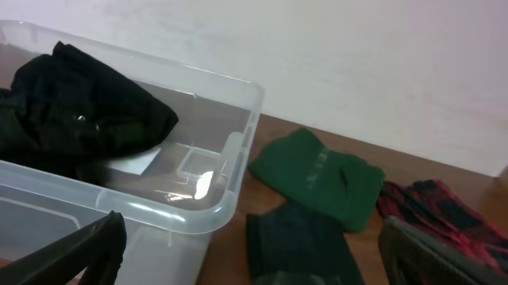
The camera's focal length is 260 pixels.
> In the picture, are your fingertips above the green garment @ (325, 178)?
nope
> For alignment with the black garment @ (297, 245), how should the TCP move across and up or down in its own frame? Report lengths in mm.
45 mm right, 130 mm down
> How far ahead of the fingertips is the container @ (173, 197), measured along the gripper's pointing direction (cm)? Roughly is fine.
19 cm
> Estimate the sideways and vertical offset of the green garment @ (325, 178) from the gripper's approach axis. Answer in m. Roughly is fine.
0.10 m right, 0.12 m down
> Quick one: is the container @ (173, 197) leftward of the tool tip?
yep
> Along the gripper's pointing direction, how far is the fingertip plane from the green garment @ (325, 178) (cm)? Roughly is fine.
23 cm
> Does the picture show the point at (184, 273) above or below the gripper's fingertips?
below
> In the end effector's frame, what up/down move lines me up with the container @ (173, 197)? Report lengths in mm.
125 mm down
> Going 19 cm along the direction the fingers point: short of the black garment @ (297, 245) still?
nope
